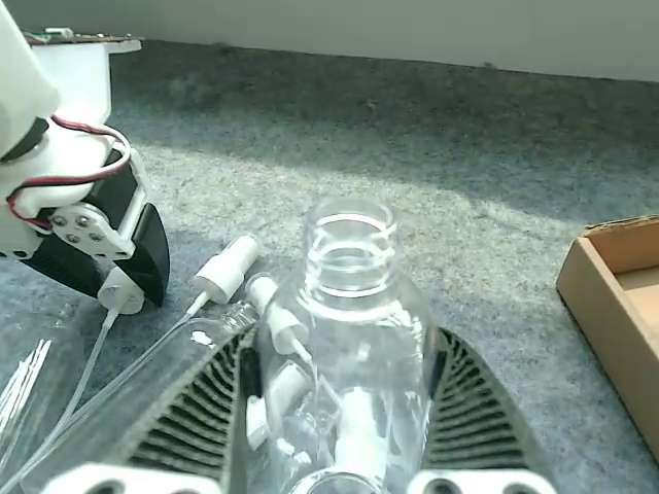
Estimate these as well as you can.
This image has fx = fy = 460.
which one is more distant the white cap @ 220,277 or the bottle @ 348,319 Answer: The white cap.
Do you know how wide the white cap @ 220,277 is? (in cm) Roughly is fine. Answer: 2 centimeters.
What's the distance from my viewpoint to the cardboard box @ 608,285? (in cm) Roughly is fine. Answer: 21 centimeters.
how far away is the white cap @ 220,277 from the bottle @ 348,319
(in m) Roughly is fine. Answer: 0.16 meters.
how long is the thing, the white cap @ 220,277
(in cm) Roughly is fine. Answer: 4 centimeters.
